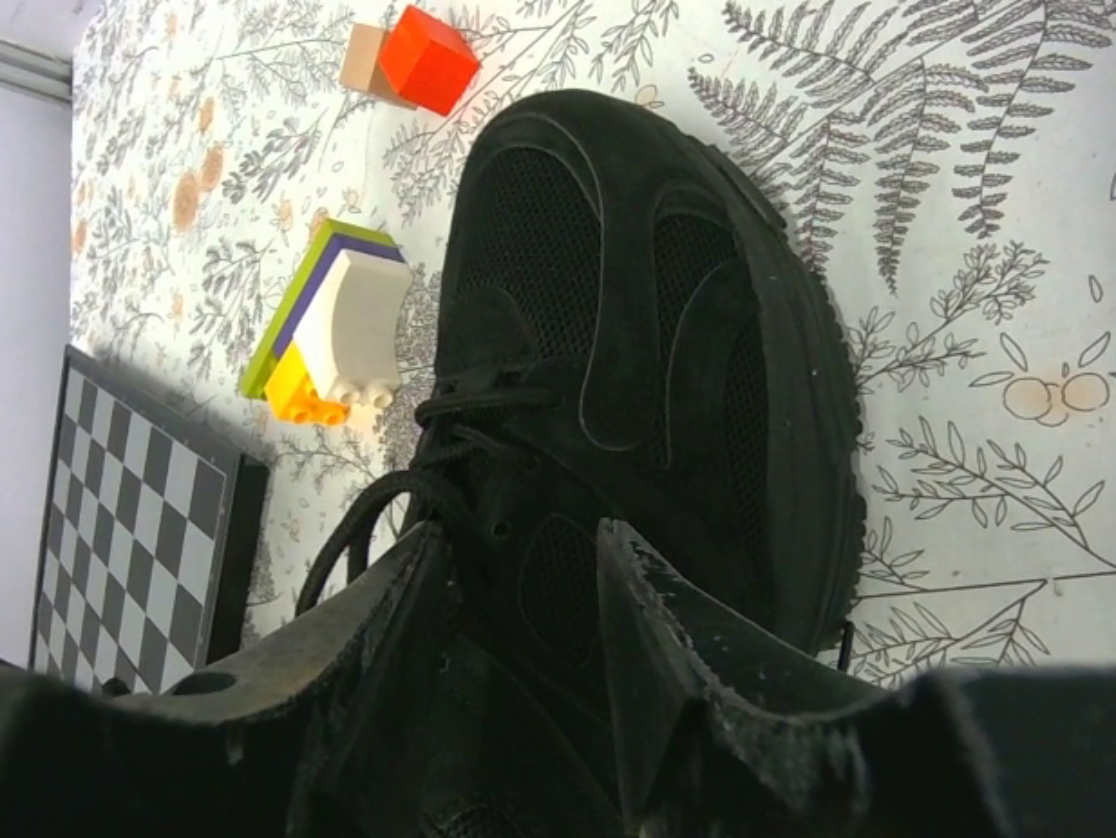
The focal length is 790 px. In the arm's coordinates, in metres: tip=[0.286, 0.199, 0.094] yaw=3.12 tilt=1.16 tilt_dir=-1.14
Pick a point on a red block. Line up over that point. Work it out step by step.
Red block: at (429, 55)
Going straight down, the gripper lands at: (583, 537)
Gap right in the image ~ -0.115 m
Gap up in the image ~ 0.178 m
Image right, in the arm's axes = (cos(yaw), sin(yaw)) = (cos(3.12), sin(3.12)) = (-1.000, 0.022)
Image up, in the arm's axes = (-sin(yaw), cos(yaw)) = (-0.022, -1.000)
Move = gap right * image right + gap up * image up = -0.115 * (-1.000, 0.022) + 0.178 * (-0.022, -1.000) = (0.111, -0.181) m
Target = tip + move = (0.286, 0.199) + (0.111, -0.181) = (0.397, 0.018) m
Distance to move = sqrt(0.111**2 + (-0.181)**2) = 0.212 m
Lined up before the move (within 0.02 m)? 0.212 >= 0.02, so no
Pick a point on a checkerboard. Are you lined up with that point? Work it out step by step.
Checkerboard: at (140, 525)
Going straight down, the gripper lands at: (583, 537)
Gap right in the image ~ -0.394 m
Gap up in the image ~ 0.000 m
Image right, in the arm's axes = (cos(yaw), sin(yaw)) = (cos(3.12), sin(3.12)) = (-1.000, 0.022)
Image up, in the arm's axes = (-sin(yaw), cos(yaw)) = (-0.022, -1.000)
Move = gap right * image right + gap up * image up = -0.394 * (-1.000, 0.022) + 0.000 * (-0.022, -1.000) = (0.394, -0.009) m
Target = tip + move = (0.286, 0.199) + (0.394, -0.009) = (0.680, 0.190) m
Distance to move = sqrt(0.394**2 + (-0.009)**2) = 0.394 m
Lined up (within 0.02 m)? 0.394 >= 0.02, so no
